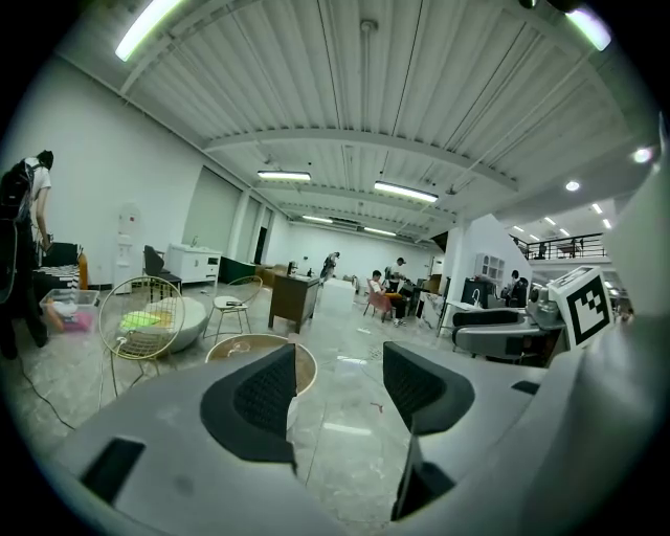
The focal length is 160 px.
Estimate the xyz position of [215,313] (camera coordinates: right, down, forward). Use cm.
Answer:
(-171.8, 62.6, 184.2)

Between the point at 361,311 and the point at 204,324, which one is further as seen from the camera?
the point at 361,311

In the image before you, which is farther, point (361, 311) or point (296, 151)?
point (361, 311)

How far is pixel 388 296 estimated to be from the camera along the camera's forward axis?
3.22 meters

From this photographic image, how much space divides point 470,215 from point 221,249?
585.4 centimetres

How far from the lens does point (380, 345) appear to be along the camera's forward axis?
206.4 centimetres

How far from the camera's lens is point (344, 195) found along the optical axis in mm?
3533

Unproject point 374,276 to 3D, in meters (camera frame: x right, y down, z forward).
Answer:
(0.809, 0.182, 3.494)

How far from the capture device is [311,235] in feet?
16.00

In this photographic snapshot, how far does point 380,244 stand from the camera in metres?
4.71

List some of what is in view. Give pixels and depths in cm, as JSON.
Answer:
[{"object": "round table", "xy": [228, 344], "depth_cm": 77.6}]

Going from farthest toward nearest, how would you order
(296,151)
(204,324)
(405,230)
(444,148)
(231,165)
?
(405,230) > (231,165) > (296,151) > (444,148) > (204,324)

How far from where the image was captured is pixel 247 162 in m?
2.75

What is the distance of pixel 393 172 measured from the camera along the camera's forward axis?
7.973 ft

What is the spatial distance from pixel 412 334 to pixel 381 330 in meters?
0.63

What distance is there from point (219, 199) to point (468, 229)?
572.4 centimetres

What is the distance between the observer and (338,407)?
925 mm

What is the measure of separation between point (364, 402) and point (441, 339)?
2382mm
